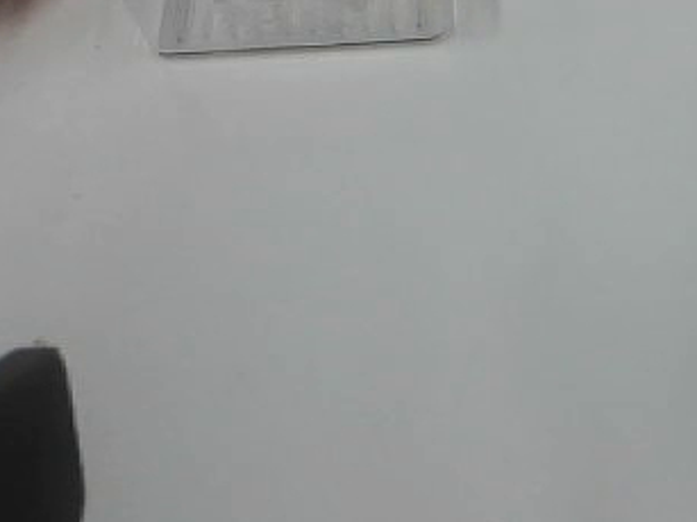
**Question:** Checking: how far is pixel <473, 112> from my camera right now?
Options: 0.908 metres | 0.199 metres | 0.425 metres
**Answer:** 0.425 metres

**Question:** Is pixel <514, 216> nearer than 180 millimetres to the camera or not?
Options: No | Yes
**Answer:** No

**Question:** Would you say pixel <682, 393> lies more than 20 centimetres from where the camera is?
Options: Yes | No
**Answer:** Yes

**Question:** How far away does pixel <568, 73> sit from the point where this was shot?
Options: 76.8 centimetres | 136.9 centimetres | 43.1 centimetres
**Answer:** 43.1 centimetres

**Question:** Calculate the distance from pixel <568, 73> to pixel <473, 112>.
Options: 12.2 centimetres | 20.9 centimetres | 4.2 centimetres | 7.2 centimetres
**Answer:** 4.2 centimetres

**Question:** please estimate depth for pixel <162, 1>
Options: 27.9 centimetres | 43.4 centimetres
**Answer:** 43.4 centimetres

